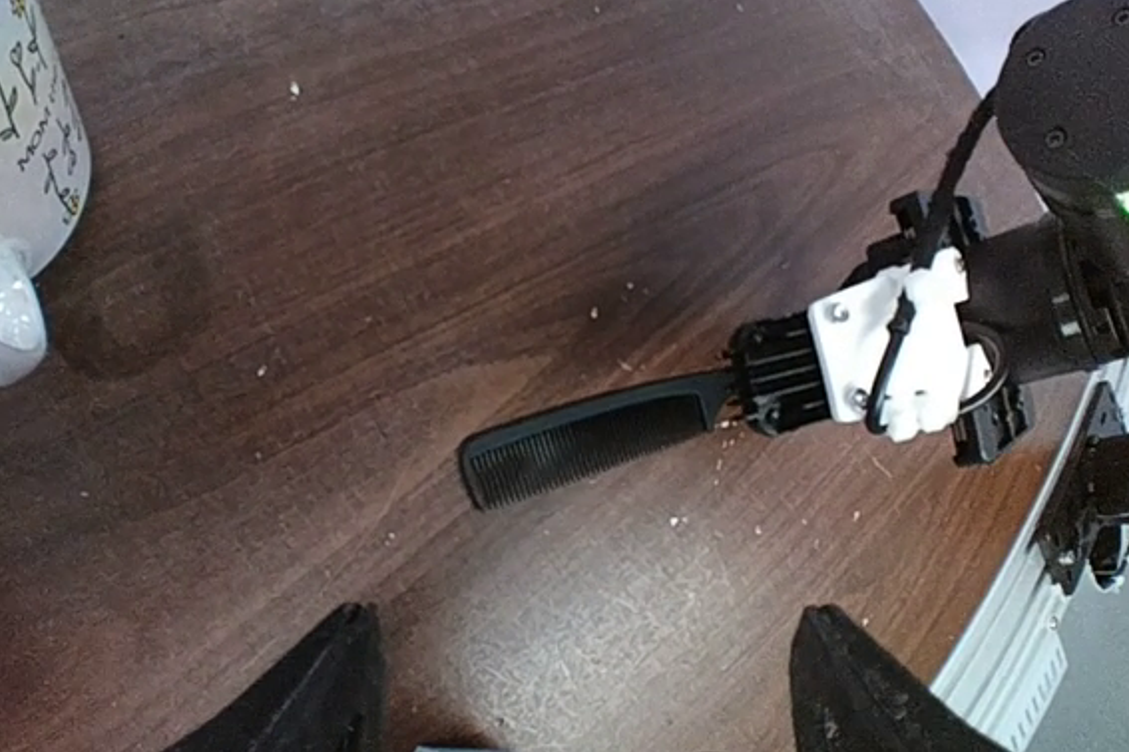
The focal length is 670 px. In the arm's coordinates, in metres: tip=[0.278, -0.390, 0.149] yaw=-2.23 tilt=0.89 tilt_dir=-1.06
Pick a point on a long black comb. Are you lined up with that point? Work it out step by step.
Long black comb: pixel (522, 458)
Going straight down, the gripper lands at: (416, 585)
Offset right in the image ≈ 0.036 m
Offset up in the image ≈ 0.048 m
Image right, in the arm's axes = (cos(yaw), sin(yaw)) = (cos(-2.23), sin(-2.23)) = (-0.612, -0.790)
Image up, in the arm's axes = (-sin(yaw), cos(yaw)) = (0.790, -0.612)
Move = offset right * image right + offset up * image up = 0.036 * (-0.612, -0.790) + 0.048 * (0.790, -0.612) = (0.016, -0.058) m
Target = tip + move = (0.278, -0.390) + (0.016, -0.058) = (0.294, -0.448) m
Distance to move = sqrt(0.016^2 + (-0.058)^2) = 0.060 m
Lined up (within 0.02 m)? 0.060 >= 0.02, so no
